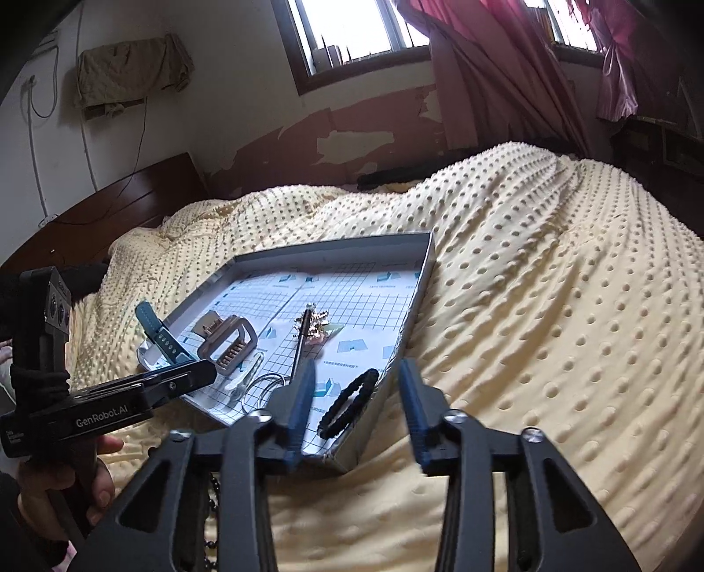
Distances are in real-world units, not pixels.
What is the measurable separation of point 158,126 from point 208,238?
1234 millimetres

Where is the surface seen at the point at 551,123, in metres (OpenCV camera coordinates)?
(0.735, -0.642, 0.640)

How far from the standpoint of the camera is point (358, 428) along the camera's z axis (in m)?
0.131

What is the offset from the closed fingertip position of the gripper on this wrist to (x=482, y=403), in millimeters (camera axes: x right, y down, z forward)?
(74, 26, 7)

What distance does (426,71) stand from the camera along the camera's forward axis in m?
0.787

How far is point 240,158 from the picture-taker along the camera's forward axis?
51.64 inches

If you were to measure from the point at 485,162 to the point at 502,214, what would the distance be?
0.147 meters

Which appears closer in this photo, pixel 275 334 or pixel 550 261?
pixel 550 261

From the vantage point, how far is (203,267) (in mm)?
474

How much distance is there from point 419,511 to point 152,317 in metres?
0.273

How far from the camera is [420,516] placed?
0.096 meters

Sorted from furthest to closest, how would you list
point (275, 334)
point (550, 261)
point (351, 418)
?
point (275, 334) → point (550, 261) → point (351, 418)

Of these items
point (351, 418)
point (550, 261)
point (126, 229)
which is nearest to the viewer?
point (351, 418)

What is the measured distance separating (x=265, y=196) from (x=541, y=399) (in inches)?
28.23

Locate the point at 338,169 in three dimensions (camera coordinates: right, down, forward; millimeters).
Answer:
(-75, -613, 1198)

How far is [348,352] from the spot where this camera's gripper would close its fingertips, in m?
0.090

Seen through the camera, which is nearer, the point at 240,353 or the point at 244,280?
the point at 240,353

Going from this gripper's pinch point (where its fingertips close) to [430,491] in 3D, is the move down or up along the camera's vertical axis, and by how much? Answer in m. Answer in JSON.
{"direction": "down", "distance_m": 0.061}

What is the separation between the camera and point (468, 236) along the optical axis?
0.272 metres

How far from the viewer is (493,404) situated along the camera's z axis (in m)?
0.135

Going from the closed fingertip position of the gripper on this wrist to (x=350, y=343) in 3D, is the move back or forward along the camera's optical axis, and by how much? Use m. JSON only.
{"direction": "forward", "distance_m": 0.097}

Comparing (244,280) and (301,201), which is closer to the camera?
(244,280)

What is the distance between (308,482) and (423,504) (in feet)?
0.216

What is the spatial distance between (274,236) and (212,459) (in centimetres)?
53.2

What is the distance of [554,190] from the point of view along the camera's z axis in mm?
284

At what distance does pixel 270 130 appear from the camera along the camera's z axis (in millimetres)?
1163

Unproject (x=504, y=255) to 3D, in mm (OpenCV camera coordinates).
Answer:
(139, -38, 221)
